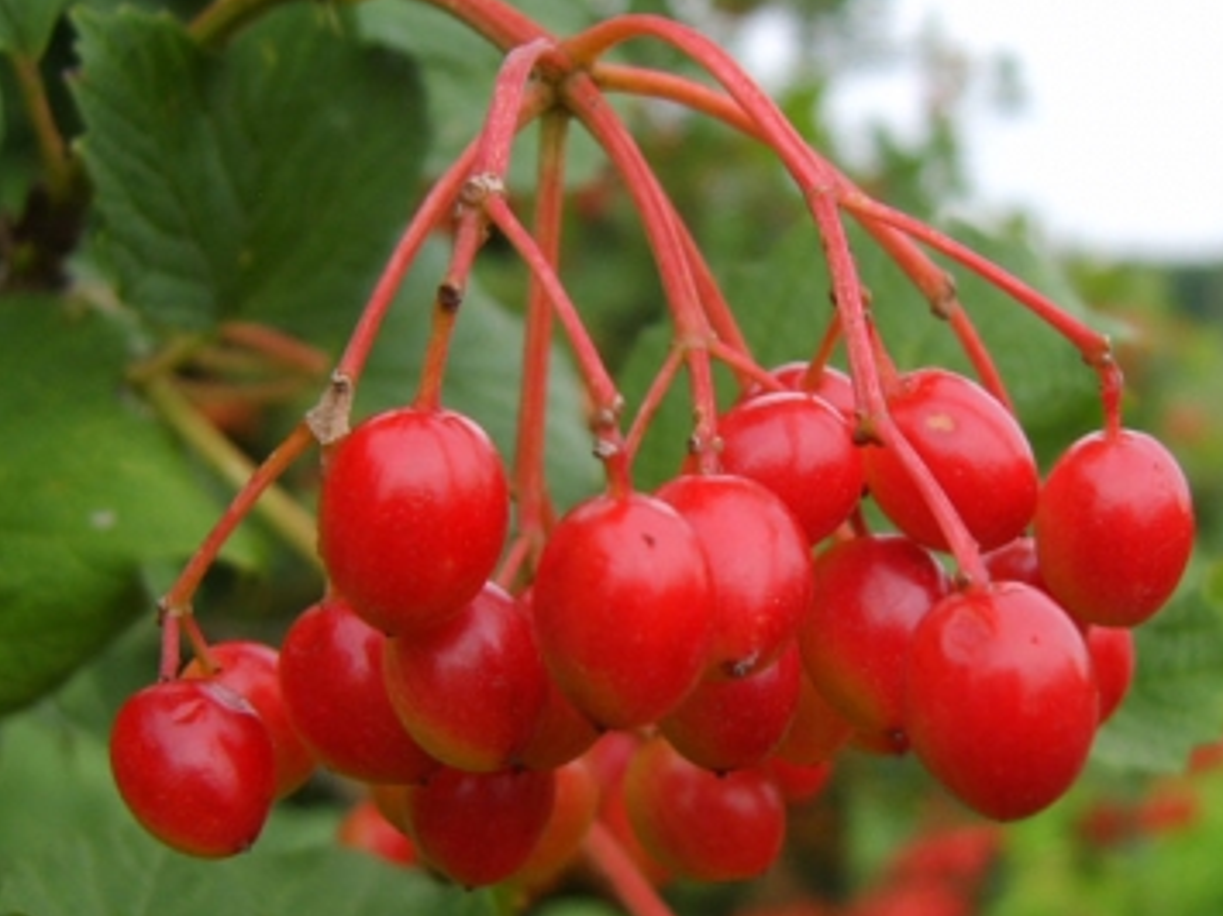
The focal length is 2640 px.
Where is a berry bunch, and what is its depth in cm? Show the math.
Location: (680, 576)
Edges: (122, 711), (1166, 463)
Apparent size = sqrt((1166 - 122)^2 + (711 - 463)^2) = 1073 px
Physical size: about 4.9 cm
Depth = focal length * physical size / apparent size = 2640 * 4.9 / 1073 = 12.1 cm
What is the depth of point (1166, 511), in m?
0.121
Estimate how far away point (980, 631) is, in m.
0.115
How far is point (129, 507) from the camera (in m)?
0.159
